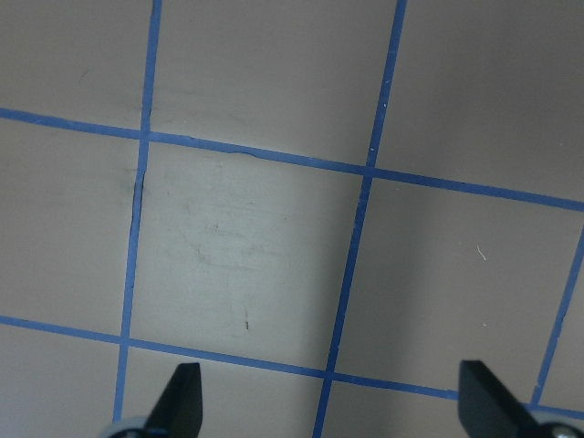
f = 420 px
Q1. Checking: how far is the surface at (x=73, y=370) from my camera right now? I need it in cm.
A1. 49.9 cm

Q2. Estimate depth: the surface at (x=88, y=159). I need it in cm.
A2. 45.4 cm

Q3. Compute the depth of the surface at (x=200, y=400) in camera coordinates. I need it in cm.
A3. 14.6 cm

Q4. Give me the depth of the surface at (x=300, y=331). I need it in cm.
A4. 48.2 cm

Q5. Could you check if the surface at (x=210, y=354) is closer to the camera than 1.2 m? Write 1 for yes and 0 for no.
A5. 1

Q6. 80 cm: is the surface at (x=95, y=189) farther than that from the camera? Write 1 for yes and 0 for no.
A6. 0

